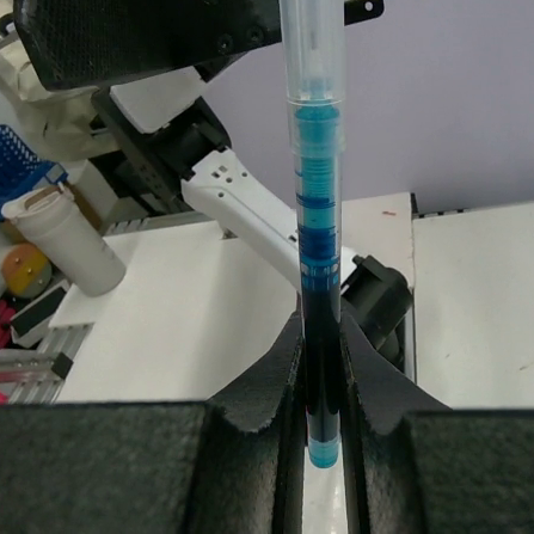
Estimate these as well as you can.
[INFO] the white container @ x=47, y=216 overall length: 193 mm
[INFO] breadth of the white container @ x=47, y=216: 79 mm
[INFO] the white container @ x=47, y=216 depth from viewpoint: 671 mm
